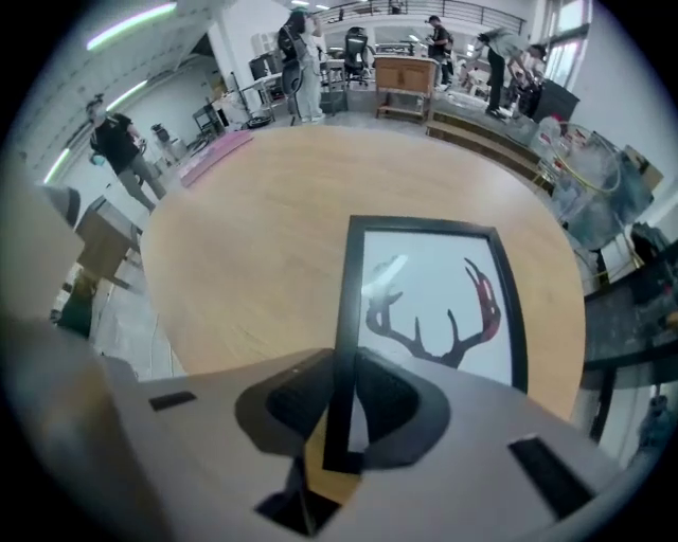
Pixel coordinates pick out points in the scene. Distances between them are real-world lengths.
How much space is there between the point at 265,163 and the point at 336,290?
0.989 ft

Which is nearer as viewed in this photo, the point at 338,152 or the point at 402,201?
the point at 402,201

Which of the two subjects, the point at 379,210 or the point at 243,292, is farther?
the point at 379,210

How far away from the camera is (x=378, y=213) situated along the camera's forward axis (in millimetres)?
167

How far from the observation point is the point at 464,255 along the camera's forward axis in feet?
0.423

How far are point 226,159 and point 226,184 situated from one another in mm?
176

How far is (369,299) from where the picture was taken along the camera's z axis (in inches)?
4.88

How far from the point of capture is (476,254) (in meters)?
0.128

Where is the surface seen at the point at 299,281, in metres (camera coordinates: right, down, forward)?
(-0.042, 0.011, 0.142)

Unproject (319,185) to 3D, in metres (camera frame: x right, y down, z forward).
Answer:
(-0.035, -0.114, 0.201)

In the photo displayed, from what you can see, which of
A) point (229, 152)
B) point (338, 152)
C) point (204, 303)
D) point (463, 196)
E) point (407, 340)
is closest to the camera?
point (407, 340)

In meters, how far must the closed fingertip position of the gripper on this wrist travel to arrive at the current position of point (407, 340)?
0.055

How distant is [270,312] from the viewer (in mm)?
130

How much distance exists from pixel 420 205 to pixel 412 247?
0.220 feet

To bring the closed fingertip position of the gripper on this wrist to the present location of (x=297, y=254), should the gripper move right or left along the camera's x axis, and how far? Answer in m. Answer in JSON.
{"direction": "left", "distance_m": 0.041}

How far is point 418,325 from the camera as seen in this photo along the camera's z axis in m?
0.114

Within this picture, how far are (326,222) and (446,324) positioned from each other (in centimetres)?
15.1

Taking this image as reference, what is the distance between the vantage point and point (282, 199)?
19.8 cm

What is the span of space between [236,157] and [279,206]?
0.308m

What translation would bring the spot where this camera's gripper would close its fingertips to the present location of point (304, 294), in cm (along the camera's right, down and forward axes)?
(-2.8, -3.1, 2.8)

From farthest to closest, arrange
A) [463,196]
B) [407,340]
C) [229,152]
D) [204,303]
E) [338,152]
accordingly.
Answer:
[229,152] → [338,152] → [463,196] → [204,303] → [407,340]

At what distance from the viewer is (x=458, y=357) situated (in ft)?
0.338

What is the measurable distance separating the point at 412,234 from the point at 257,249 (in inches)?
6.41

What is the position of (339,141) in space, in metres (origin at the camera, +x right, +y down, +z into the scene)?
(-0.011, -0.252, 0.264)

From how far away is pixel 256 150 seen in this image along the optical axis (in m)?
0.306
